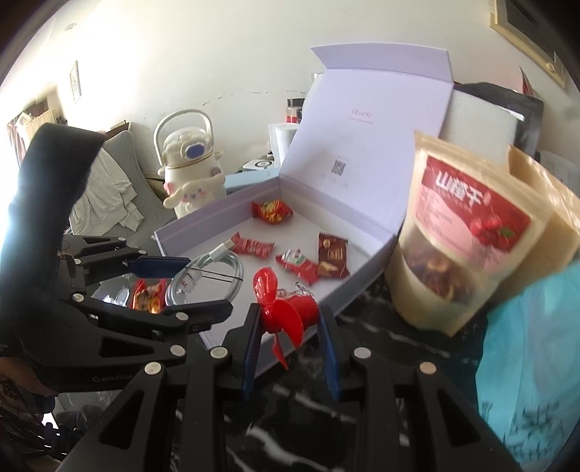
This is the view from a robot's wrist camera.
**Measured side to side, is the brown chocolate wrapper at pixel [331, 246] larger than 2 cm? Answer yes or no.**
Yes

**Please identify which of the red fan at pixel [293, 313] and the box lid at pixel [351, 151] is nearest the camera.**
red fan

